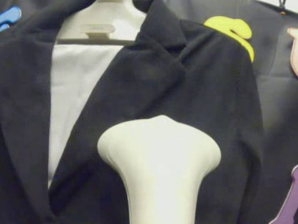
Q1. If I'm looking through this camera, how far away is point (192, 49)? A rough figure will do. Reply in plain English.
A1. It's about 251 mm away.

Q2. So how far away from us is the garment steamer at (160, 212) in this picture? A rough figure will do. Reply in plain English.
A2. The garment steamer at (160, 212) sits about 108 mm away.

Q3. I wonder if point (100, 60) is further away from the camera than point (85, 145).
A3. Yes

